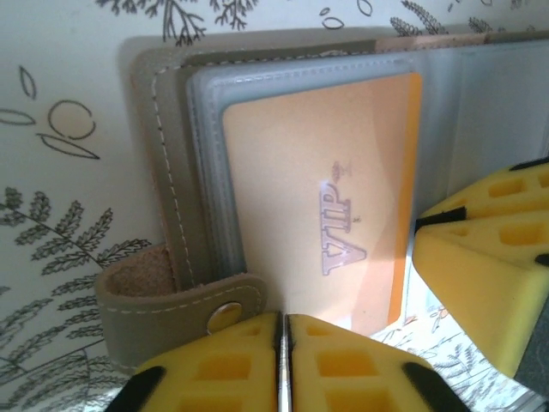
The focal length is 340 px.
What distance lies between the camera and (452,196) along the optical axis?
111mm

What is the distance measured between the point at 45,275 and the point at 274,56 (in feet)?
0.226

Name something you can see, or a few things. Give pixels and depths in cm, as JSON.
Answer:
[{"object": "metal snap", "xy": [225, 318], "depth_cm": 7.9}, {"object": "floral table", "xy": [60, 103], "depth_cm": 6.0}, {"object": "orange card", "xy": [325, 197], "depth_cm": 8.6}]

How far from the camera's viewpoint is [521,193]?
0.318 feet

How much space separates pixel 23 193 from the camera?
6.2 centimetres

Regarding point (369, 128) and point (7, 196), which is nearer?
point (7, 196)

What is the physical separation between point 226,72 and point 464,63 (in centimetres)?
7.4

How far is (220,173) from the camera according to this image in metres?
0.072

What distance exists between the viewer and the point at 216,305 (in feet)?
0.252

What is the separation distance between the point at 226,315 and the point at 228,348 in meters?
0.010

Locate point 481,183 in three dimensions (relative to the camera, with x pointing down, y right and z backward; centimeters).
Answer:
(-0.8, 6.8, -11.1)

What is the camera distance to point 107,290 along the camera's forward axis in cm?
7.1

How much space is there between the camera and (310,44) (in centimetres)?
7.9

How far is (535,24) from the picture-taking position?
0.383ft

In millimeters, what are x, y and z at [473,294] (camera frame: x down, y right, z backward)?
(23, 51, -86)

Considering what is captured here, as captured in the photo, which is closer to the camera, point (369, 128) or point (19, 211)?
point (19, 211)

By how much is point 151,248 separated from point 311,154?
0.143 ft
